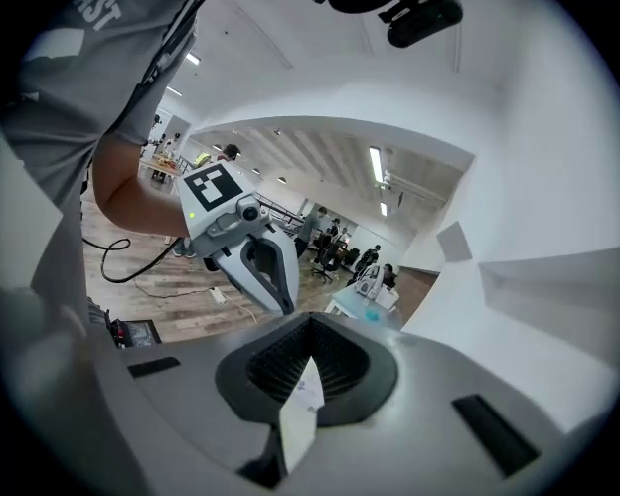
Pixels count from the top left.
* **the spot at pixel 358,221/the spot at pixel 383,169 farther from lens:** The spot at pixel 358,221.
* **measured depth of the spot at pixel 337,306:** 4.2 ft.
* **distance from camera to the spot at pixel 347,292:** 5.2 ft.
